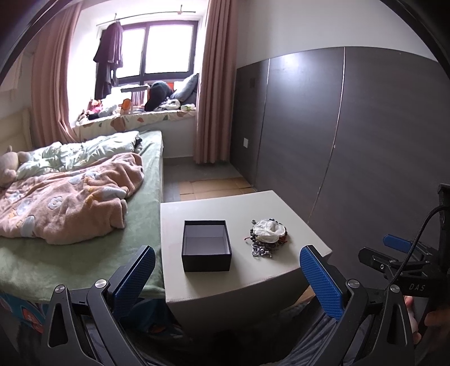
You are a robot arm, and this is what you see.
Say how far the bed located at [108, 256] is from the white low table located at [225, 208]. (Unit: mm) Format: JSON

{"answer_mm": 395}

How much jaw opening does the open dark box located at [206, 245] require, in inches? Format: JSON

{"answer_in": 4.2}

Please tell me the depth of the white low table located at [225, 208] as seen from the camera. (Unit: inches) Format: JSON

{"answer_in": 22.9}

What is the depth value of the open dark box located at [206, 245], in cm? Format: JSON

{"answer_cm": 37.5}

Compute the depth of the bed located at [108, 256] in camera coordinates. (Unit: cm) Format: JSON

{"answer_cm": 35.2}

